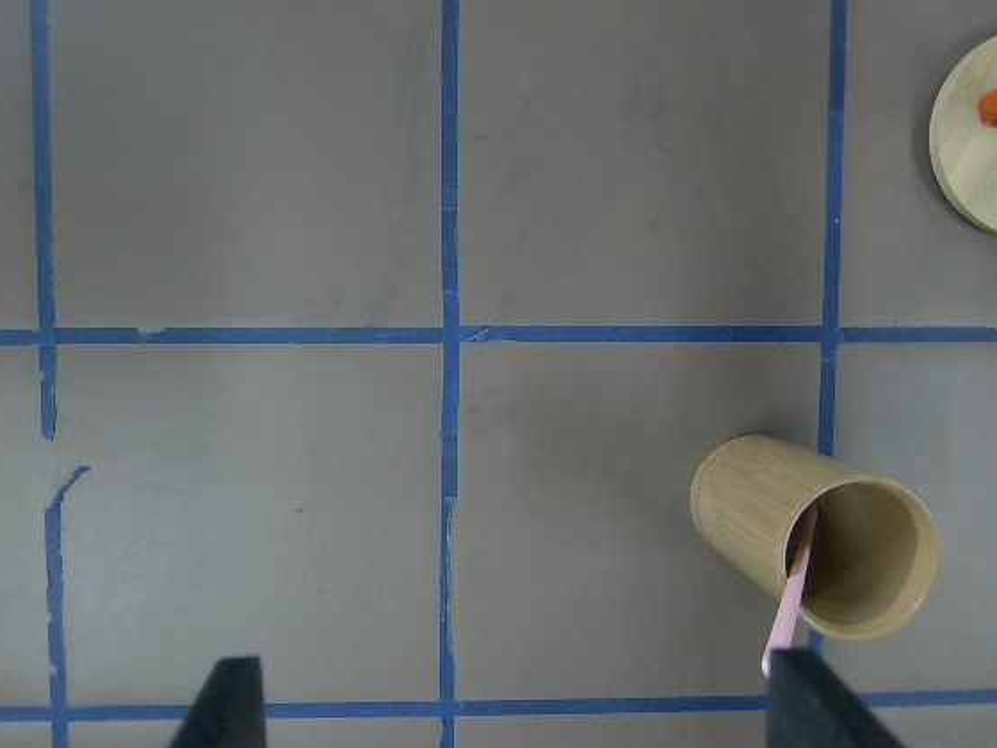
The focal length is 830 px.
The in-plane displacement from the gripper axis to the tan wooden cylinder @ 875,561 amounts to 21.2 centimeters right and 7.3 centimeters down.
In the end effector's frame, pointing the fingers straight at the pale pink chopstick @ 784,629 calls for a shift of 12.7 centimeters right and 7.0 centimeters down.
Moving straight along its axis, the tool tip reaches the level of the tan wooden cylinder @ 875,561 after 27.0 centimeters.
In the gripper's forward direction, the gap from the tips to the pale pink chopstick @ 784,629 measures 17.7 centimeters.
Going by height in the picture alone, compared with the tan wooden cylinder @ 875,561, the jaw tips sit lower.
